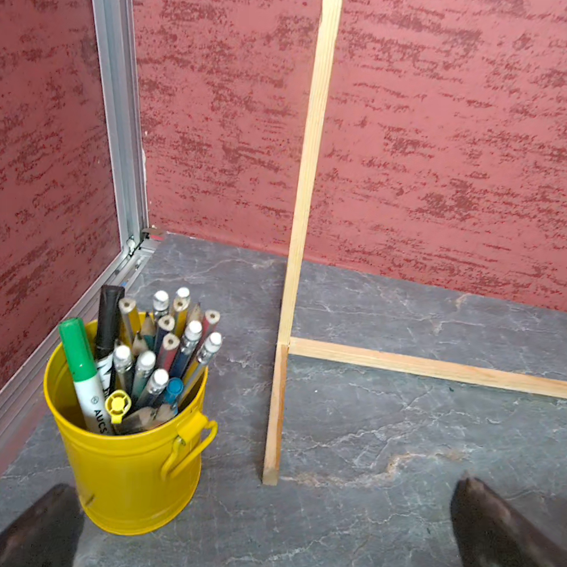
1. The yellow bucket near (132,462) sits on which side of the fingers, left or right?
Left, I think.
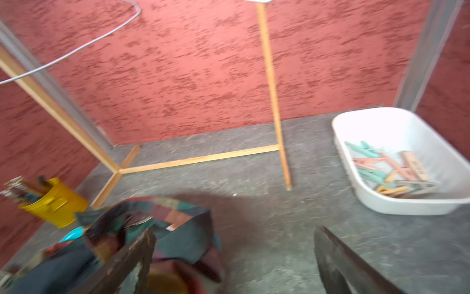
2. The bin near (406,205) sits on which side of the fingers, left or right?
Right, I think.
